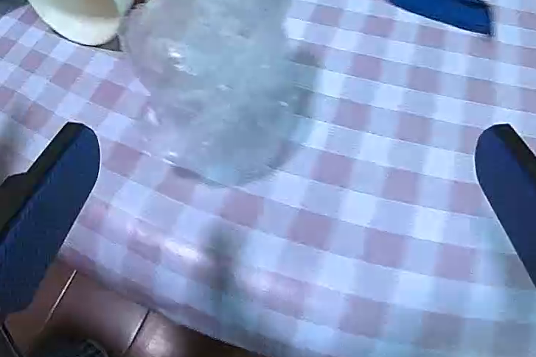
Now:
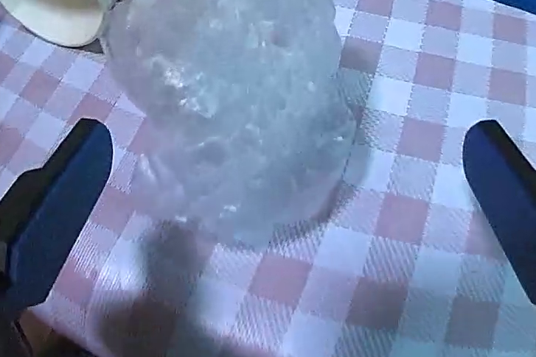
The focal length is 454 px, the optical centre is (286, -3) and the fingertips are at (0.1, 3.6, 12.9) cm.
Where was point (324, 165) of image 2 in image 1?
[275, 125]
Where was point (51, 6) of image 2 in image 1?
[75, 15]
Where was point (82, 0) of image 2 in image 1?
[102, 10]
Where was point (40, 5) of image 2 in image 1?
[67, 14]
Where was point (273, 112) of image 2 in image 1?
[238, 81]
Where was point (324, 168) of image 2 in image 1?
[275, 126]
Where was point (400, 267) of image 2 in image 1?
[330, 203]
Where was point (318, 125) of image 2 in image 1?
[269, 94]
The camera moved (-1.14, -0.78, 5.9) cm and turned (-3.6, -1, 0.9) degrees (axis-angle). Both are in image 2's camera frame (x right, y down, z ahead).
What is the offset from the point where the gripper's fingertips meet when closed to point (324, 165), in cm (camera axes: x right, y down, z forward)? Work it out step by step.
In image 1: (275, 125)
Lens distortion: small
With the camera's turn undone = (275, 125) rotated by (3.6, 1, -0.9) degrees = (285, 95)
Parallax in y = 95 - 165 = -70 px
Pixels from centre = 95 - (-3) = 98 px
Depth = (focal length * move down - pixels from centre * move ahead) / parallax = (454 * (-0.78) - 98 * 5.9) / (-70) = (-354.12 - 578.2) / (-70) = -932.32 / (-70) = 13.3 cm
Right of the camera ~ 1.2 cm
Down from the camera ~ 5.2 cm
From the fingertips = (right, down, depth) - fingertips = (1.2, 5.2, 13.3) - (0.1, 3.6, 12.9) = (1.1, 1.6, 0.4) cm
Is that point where the fingertips would close? maybe
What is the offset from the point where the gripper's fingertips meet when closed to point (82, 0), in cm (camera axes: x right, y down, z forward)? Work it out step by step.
In image 1: (102, 10)
Lens distortion: large, but it has little effect on this depth
With the camera's turn undone = (102, 10) rotated by (3.6, 1, -0.9) degrees = (111, -16)
Parallax in x = 111 - 82 = 29 px
Pixels from centre = 111 - 286 = -175 px
Depth = (focal length * move right - pixels from centre * move ahead) / parallax = (454 * (-1.14) - (-175) * 5.9) / 29 = (-517.56 - (-1032.5)) / 29 = 514.94 / 29 = 17.8 cm
Right of the camera ~ -8.6 cm
Down from the camera ~ 0.1 cm
From the fingertips = (right, down, depth) - fingertips = (-8.6, 0.1, 17.8) - (0.1, 3.6, 12.9) = (-8.7, -3.5, 4.9) cm
Is that point where the fingertips would close? no
